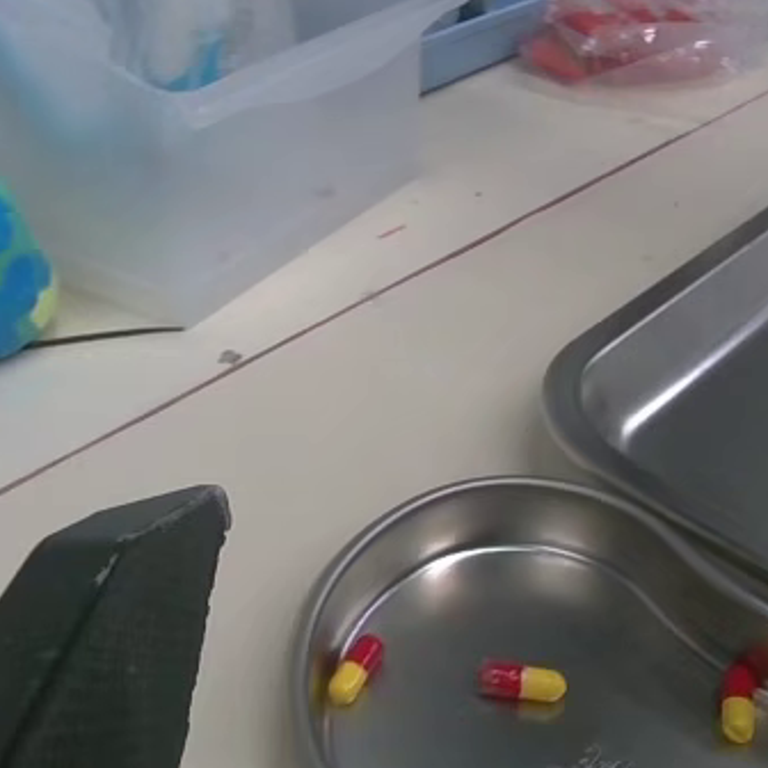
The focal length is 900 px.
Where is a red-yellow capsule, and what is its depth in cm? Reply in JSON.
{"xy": [504, 682], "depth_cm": 21.5}
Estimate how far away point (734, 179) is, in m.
0.430
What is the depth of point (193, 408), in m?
0.300
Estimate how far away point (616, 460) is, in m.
0.249
